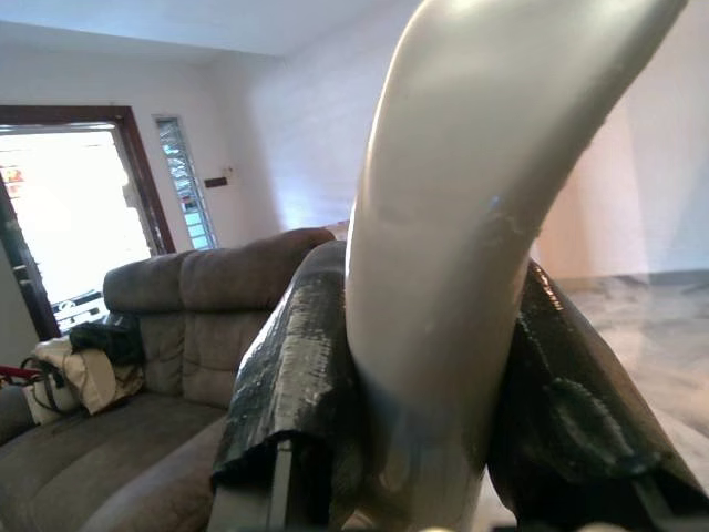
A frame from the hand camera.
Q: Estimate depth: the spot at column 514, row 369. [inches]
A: 2.3 inches.
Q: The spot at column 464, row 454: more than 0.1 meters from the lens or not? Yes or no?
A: No.
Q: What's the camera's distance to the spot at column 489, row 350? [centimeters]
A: 5.7 centimeters.
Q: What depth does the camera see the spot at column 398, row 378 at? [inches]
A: 2.3 inches.
